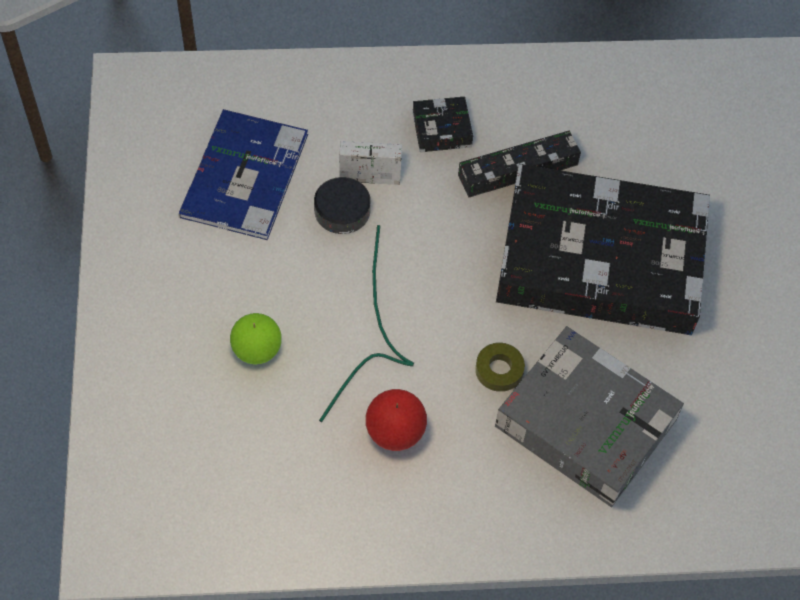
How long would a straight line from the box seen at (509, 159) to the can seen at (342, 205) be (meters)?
0.27
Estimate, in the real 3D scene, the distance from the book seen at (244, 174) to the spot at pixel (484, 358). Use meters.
0.47
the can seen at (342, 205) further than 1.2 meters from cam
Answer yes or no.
Yes.
